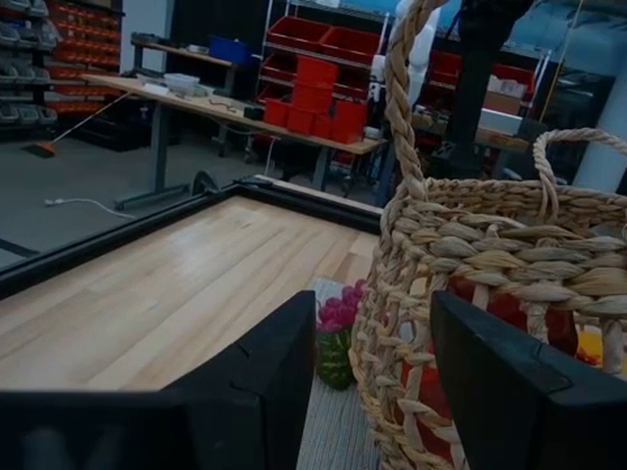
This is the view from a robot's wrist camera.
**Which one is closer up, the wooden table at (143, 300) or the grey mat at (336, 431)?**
I'd say the grey mat.

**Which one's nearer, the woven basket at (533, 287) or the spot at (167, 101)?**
That would be the woven basket at (533, 287).

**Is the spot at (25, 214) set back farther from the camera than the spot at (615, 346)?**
yes

